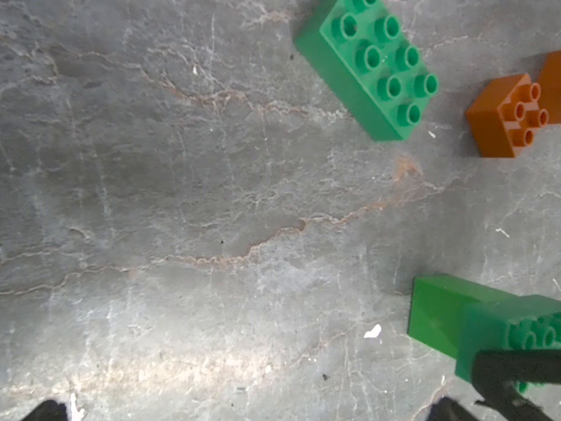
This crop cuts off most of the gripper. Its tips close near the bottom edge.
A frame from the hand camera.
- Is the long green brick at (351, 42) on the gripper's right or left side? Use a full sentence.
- Relative to the end effector, the long green brick at (351, 42) falls on the right.
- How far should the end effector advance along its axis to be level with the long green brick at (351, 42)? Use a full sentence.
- Counting only the direction the gripper points, the long green brick at (351, 42) is ahead of the jaw tips by 10.2 cm.
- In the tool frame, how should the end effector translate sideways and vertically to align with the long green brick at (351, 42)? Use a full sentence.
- To line the gripper up with the long green brick at (351, 42) in its own frame, it should move 4.4 cm to the right and 7.2 cm up.
